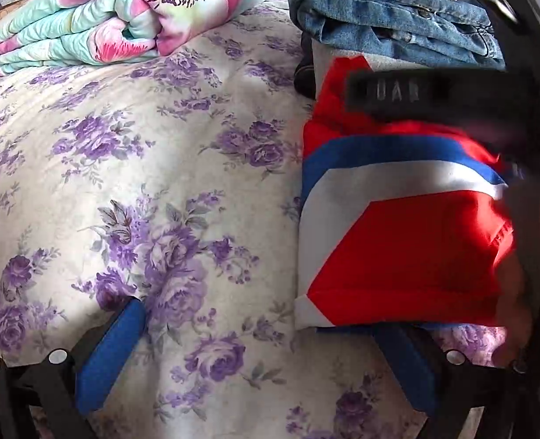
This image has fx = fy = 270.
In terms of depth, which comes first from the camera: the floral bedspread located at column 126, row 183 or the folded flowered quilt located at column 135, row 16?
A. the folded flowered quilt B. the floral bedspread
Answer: B
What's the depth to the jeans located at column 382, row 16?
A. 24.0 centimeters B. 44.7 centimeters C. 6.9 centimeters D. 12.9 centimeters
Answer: D
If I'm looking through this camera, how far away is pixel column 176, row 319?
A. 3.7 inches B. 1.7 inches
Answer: A
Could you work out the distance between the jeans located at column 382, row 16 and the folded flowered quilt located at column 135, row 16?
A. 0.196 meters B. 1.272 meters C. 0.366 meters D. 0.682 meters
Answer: A
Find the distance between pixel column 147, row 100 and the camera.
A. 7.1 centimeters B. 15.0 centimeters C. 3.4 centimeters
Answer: B
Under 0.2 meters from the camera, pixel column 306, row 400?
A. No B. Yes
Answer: B
